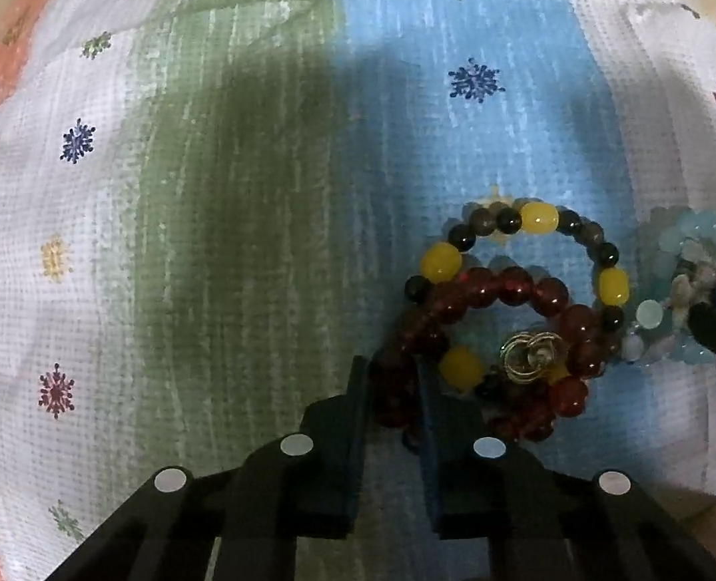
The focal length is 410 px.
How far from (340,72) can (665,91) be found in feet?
0.49

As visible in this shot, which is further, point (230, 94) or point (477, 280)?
point (230, 94)

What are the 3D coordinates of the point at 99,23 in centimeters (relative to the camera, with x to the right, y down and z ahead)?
(-15.7, -15.2, 16.6)

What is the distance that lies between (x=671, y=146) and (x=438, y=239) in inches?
4.57

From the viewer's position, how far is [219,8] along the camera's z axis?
0.521 ft

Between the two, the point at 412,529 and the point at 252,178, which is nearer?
the point at 412,529

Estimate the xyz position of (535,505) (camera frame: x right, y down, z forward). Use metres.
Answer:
(0.029, 0.037, 0.059)

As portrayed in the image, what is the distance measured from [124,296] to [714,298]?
22.3cm

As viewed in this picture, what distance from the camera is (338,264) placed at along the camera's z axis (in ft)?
0.45

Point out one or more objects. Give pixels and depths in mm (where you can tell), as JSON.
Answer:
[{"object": "dark red bead bracelet", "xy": [490, 289]}, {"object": "yellow-and-dark bead bracelet", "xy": [537, 217]}, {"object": "small gold charm", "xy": [530, 354], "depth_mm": 123}, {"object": "striped cloth", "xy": [225, 111], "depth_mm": 150}]

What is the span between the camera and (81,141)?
15.3 centimetres

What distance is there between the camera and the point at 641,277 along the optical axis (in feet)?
0.42

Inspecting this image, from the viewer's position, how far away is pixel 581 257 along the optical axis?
13.2 centimetres

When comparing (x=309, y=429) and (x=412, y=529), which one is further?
(x=412, y=529)

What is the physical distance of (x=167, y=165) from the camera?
14.8 centimetres

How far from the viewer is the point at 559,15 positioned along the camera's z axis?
0.468 feet

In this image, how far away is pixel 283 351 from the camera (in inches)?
5.27

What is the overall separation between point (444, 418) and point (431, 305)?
0.147 ft
